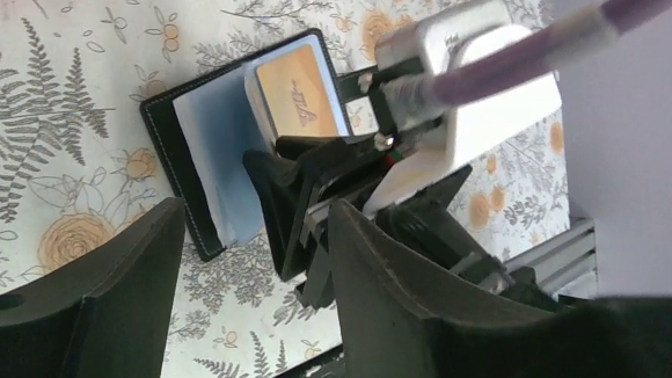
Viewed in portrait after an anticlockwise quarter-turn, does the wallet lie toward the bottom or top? bottom
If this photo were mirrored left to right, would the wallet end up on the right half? yes
